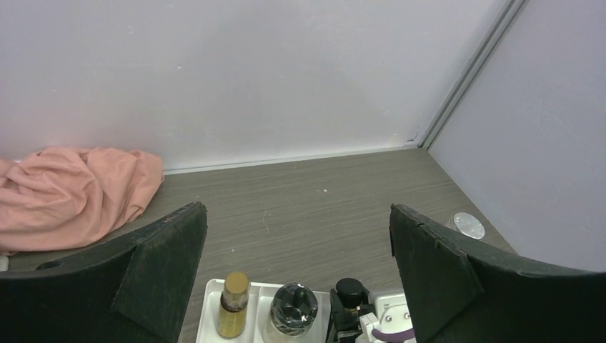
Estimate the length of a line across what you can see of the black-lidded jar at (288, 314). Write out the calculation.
Real size: about 5.9 cm
Edge pixels: (269, 309), (312, 322)
Size in pixels = sqrt((312 - 269)^2 + (322 - 309)^2) = 45 px
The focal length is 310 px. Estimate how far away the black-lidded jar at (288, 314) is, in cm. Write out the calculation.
Depth = focal length * real size / size in pixels = 310 * 5.9 / 45 = 40.6 cm
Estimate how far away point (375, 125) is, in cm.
83.7
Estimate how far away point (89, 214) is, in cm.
49.8
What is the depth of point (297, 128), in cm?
74.3
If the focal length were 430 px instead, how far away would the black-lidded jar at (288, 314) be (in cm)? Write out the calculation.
Depth = focal length * real size / size in pixels = 430 * 5.9 / 45 = 56.4 cm
